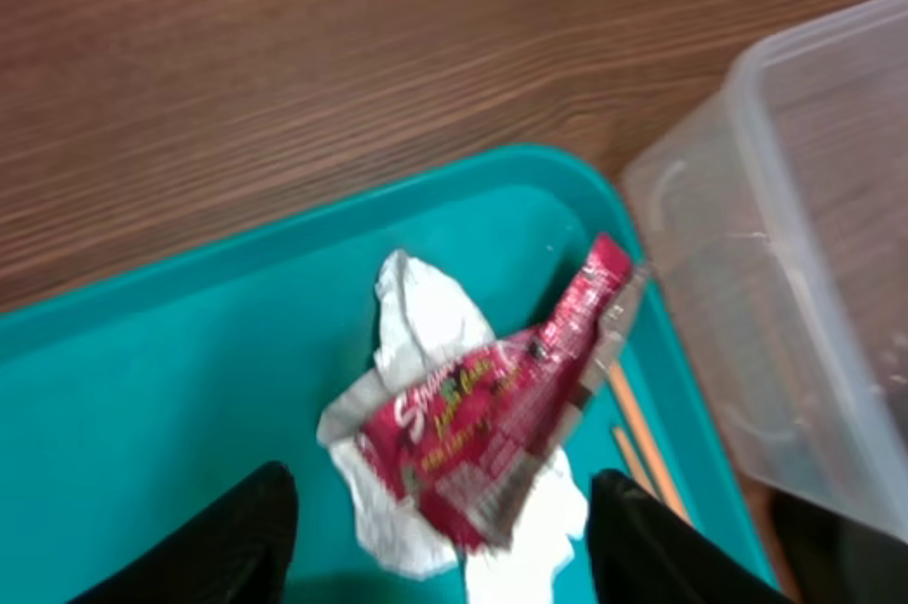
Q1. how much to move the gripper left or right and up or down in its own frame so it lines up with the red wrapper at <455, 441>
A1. 0.5 cm right, 6.7 cm down.

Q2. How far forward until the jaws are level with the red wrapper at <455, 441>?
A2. ~9.0 cm.

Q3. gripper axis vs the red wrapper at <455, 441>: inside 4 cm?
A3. No.

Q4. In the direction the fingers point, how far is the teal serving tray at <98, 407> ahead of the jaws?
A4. ~10.5 cm.

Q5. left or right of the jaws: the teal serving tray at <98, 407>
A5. Left.

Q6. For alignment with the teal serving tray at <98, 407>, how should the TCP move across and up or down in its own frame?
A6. 13.4 cm left, 6.4 cm down.

